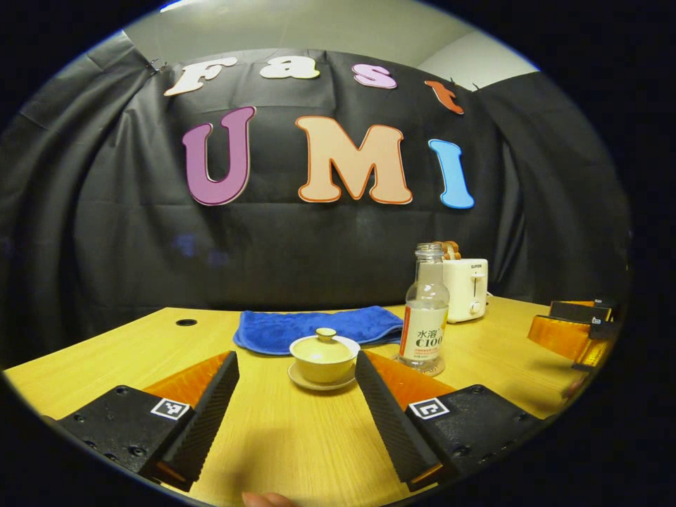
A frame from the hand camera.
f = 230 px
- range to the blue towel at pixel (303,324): 40.2 cm
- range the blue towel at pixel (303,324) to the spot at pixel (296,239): 27.9 cm
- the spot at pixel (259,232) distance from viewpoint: 57.4 cm
